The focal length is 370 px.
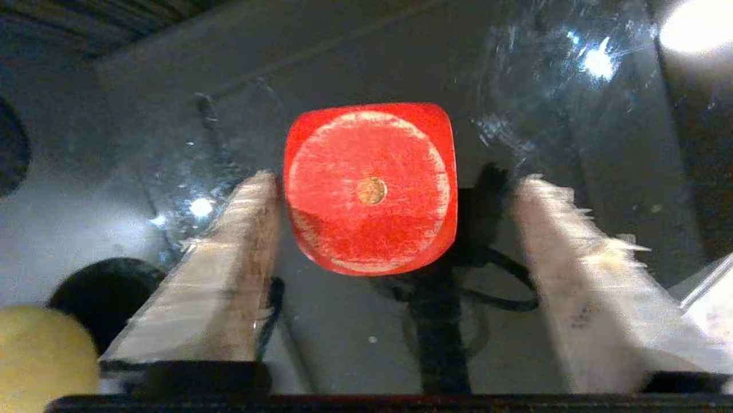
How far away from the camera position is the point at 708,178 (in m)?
0.162

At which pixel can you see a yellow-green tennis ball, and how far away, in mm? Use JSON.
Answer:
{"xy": [40, 356], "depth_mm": 141}

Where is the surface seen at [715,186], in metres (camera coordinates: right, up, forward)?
(0.156, 0.010, 0.162)

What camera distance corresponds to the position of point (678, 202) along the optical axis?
164 millimetres

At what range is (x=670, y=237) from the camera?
0.165 meters

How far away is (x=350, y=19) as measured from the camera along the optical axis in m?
0.167

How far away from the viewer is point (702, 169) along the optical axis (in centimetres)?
16.2

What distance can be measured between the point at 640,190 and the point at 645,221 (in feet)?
0.046

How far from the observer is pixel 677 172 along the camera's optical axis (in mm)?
162

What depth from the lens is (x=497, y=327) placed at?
0.560 feet

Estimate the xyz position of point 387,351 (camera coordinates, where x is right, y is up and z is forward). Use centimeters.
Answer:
(1.0, -6.9, 17.8)

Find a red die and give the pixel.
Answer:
[371,189]

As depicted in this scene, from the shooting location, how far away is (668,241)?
165 mm
